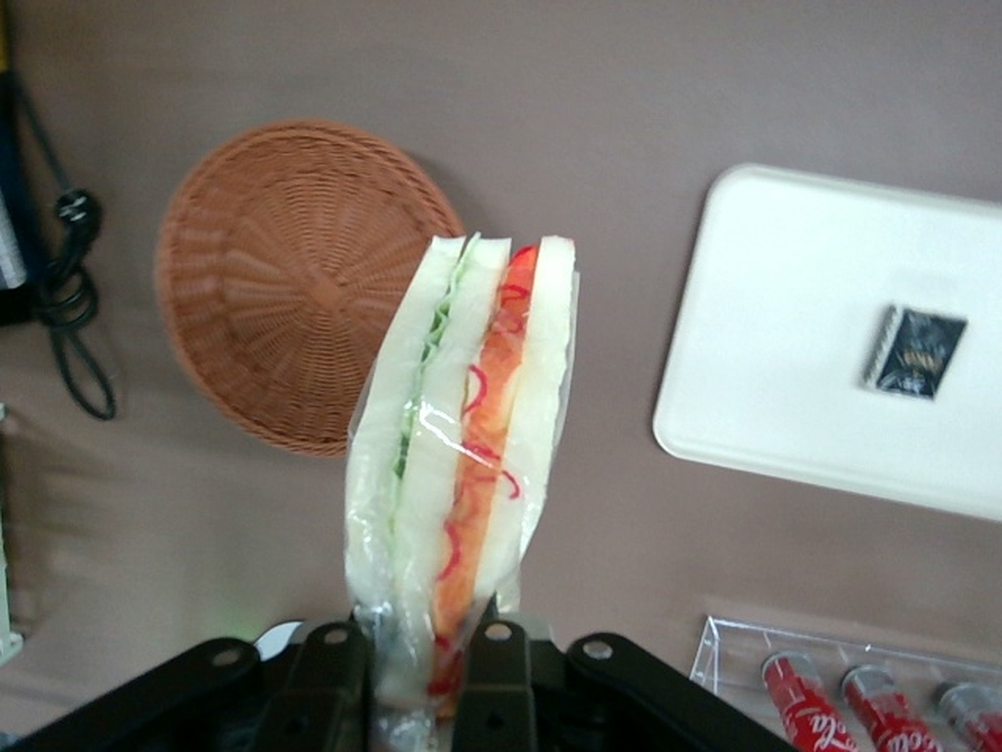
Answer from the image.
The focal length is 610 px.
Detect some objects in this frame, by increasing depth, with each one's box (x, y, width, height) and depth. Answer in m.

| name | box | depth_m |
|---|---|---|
| white tray | [653, 164, 349, 356] | 0.535 |
| red soda can | [762, 652, 96, 100] | 0.549 |
| brown wicker basket | [157, 121, 306, 335] | 0.570 |
| red soda can | [842, 666, 101, 86] | 0.599 |
| black coiled cord | [16, 81, 101, 339] | 0.600 |
| white tray | [690, 616, 312, 136] | 0.643 |

